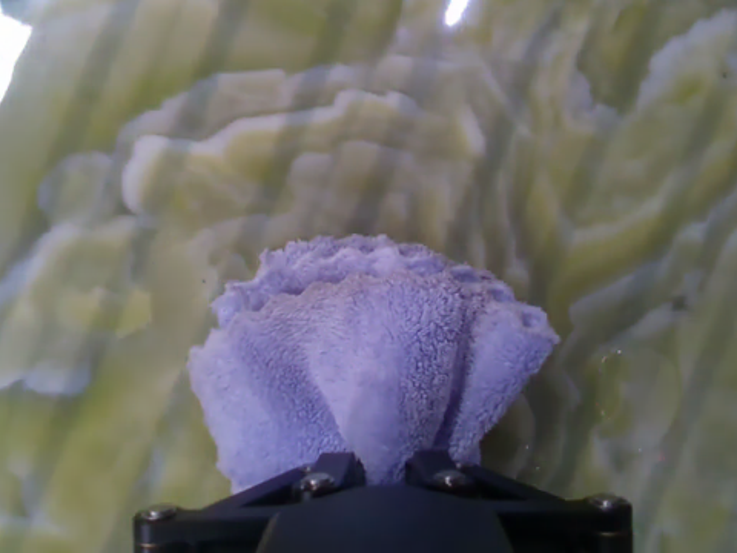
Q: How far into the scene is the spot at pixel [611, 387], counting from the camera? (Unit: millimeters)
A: 294
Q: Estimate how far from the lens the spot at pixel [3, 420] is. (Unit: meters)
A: 0.291
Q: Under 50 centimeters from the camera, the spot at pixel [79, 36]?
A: yes
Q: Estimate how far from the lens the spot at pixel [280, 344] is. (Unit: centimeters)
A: 19.0
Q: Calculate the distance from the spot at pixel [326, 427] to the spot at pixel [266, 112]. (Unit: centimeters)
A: 15.2
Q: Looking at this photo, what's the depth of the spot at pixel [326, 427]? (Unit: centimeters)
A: 18.0
